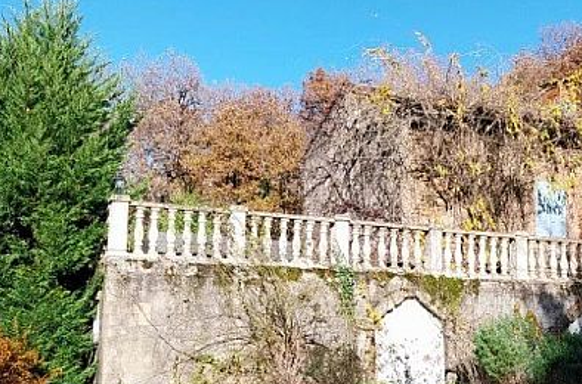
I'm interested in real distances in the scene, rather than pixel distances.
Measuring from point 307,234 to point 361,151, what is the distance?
6.88m

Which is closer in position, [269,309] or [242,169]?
[269,309]

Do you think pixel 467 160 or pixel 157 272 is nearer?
pixel 157 272

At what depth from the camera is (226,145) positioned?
1298 inches

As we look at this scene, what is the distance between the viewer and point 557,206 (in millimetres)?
18917

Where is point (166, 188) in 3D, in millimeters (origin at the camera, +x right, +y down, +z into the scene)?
(-5536, -128, 33939)

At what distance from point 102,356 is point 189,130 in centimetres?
2476

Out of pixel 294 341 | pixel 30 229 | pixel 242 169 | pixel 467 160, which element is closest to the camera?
pixel 294 341

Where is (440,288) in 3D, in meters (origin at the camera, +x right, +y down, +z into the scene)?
(2.81, 1.81, 13.74)

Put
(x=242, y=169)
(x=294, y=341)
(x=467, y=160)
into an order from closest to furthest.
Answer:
1. (x=294, y=341)
2. (x=467, y=160)
3. (x=242, y=169)

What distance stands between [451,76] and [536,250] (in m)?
5.10

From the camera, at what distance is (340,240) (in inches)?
526

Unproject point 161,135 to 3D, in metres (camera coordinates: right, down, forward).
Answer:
(-5.98, -2.61, 35.62)

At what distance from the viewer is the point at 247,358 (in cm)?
1234

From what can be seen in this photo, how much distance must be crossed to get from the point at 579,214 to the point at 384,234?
7.94 meters

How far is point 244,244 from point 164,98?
2557 cm

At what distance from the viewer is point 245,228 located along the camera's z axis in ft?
42.5

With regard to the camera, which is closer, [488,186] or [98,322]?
[98,322]

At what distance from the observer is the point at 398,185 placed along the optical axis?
17.7 meters

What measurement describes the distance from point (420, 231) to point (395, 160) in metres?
4.16

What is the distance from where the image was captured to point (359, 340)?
13.1 m

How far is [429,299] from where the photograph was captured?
1366 centimetres

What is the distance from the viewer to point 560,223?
18939mm
